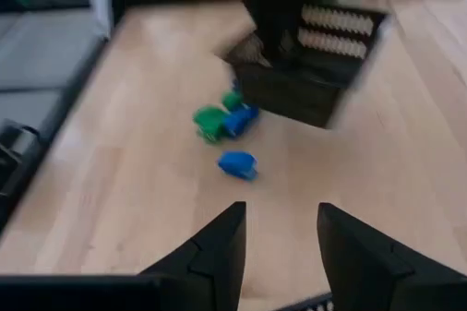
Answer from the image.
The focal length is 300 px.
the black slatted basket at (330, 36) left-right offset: Right: 6.7 cm.
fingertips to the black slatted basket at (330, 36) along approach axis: 24.7 cm.
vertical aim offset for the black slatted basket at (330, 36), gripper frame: Up: 7.3 cm.
